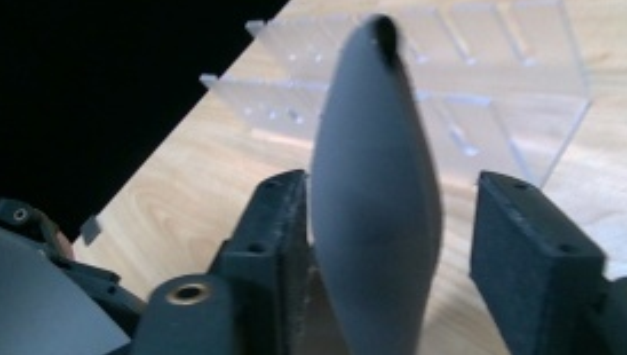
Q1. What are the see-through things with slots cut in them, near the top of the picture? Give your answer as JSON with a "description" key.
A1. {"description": "clear plastic panels with slots and holes"}

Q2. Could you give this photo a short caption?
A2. Tapered grey object between gripper jaws

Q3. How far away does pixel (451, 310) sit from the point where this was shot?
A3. Roughly 231 millimeters.

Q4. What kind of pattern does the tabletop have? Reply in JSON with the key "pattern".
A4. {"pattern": "wood grain"}

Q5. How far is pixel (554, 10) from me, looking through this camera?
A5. Roughly 223 millimeters.

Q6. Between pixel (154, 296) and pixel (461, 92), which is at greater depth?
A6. Pixel (461, 92).

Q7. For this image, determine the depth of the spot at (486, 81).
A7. Roughly 298 millimeters.

